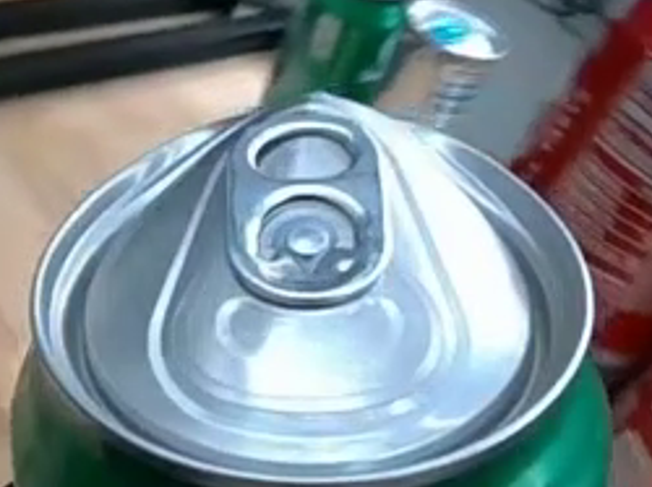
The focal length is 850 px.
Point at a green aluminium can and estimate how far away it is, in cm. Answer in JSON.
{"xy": [311, 407], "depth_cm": 6.9}
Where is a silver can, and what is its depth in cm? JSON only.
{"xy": [455, 42], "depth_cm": 42.3}
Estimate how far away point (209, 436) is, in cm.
6.7
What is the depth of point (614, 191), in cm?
19.7
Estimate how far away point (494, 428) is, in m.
0.069
